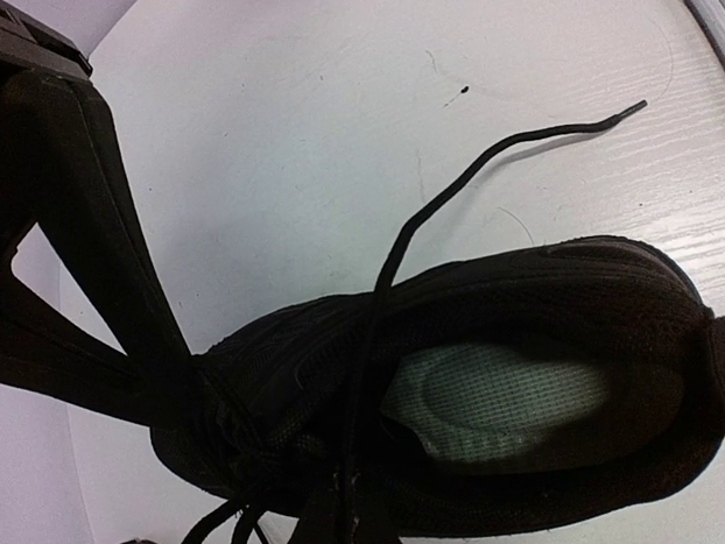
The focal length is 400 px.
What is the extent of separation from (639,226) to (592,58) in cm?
8.5

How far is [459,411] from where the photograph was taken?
0.13 metres

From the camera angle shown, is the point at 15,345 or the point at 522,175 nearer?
the point at 15,345

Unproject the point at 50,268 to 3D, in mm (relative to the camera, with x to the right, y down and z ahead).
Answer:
(-473, -4, 475)

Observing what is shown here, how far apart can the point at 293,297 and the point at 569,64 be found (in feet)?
0.65

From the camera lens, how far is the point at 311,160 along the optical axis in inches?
9.11

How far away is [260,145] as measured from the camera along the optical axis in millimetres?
255

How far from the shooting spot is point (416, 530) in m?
0.09

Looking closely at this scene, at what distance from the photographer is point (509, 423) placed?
11.8 centimetres

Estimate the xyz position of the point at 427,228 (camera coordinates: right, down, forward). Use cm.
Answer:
(3.2, -2.1, 19.1)

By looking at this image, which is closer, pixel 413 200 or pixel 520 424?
pixel 520 424

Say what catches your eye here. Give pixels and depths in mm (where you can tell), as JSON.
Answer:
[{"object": "pale insole", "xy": [500, 396], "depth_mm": 121}, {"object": "thin black lace", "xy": [452, 188]}]

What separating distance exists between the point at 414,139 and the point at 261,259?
0.391 feet

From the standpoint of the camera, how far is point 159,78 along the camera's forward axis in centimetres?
35.0

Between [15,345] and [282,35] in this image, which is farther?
[282,35]

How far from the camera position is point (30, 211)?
4.5 cm

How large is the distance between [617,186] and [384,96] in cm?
13.3

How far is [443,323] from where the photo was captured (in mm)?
101
